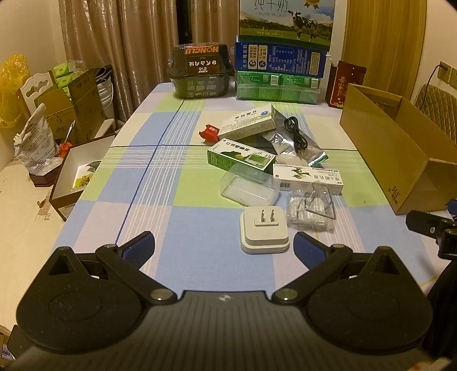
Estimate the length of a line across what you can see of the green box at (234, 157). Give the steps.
Actual size ~ 12.3 cm
Edges: (208, 149), (272, 169)
Apparent size = sqrt((272 - 208)**2 + (169 - 149)**2) = 67 px
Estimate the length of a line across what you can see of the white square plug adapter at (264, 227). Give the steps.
Actual size ~ 6.3 cm
Edges: (264, 206), (265, 253)
Apparent size = sqrt((265 - 264)**2 + (253 - 206)**2) = 47 px
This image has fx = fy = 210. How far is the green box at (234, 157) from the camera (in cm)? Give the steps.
Depth = focal length * actual size / apparent size = 210 * 12.3 / 67 = 38.6 cm
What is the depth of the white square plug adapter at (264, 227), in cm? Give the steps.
Depth = focal length * actual size / apparent size = 210 * 6.3 / 47 = 28.1 cm
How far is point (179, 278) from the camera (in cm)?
24.1
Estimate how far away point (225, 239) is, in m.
0.285
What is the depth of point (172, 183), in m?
0.370
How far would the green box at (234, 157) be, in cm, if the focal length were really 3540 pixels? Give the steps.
Depth = focal length * actual size / apparent size = 3540 * 12.3 / 67 = 649.9 cm
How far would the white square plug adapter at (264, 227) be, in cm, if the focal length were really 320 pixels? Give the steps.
Depth = focal length * actual size / apparent size = 320 * 6.3 / 47 = 42.9 cm
